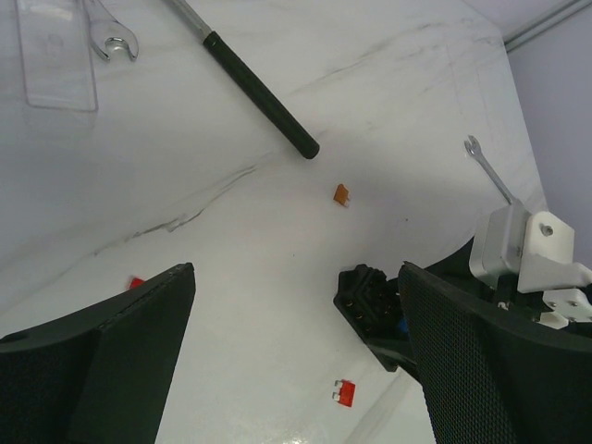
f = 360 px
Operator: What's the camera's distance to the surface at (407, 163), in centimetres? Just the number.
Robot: 44.1
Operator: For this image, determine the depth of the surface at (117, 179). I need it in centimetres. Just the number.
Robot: 23.9
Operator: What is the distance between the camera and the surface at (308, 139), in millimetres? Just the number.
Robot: 330
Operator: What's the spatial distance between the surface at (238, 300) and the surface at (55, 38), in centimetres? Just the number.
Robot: 21.6
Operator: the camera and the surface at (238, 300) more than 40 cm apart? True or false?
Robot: false
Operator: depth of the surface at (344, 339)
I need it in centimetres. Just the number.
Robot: 32.1
